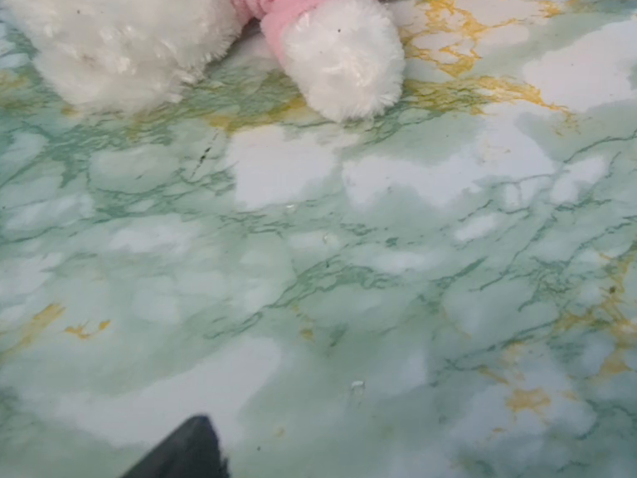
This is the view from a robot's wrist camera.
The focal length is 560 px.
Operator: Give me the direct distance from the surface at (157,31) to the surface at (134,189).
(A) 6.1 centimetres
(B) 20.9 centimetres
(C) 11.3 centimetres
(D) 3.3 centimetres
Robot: A
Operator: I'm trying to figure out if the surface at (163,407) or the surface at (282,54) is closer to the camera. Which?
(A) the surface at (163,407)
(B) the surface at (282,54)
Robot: A
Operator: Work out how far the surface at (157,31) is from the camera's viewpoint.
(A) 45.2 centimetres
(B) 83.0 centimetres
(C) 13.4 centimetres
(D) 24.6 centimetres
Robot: D
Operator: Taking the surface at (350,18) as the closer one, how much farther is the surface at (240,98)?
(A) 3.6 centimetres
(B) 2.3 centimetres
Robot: A
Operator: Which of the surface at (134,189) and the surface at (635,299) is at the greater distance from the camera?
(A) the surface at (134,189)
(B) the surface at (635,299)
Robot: A
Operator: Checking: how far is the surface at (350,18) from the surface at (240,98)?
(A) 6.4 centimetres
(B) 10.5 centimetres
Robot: A
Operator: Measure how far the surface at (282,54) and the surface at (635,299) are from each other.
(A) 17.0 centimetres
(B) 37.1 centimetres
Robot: A
